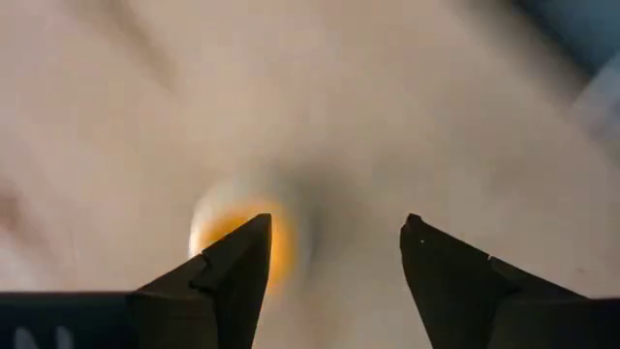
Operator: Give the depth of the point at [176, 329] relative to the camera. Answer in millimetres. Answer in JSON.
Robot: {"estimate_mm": 43}
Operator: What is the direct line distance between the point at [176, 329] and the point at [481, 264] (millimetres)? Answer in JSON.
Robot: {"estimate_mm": 64}
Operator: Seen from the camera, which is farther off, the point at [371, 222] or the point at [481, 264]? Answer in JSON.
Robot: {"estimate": "point at [371, 222]"}
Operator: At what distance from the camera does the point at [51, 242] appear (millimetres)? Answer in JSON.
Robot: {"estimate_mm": 145}
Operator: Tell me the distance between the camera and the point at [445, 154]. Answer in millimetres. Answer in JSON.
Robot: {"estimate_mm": 145}
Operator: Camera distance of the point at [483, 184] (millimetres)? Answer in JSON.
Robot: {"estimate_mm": 144}
